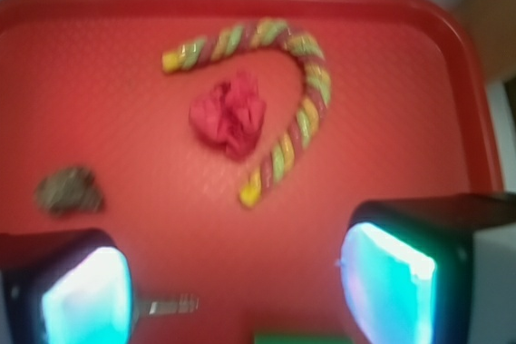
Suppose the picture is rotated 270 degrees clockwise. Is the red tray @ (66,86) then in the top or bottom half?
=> bottom
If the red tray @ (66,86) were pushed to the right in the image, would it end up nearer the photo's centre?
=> yes
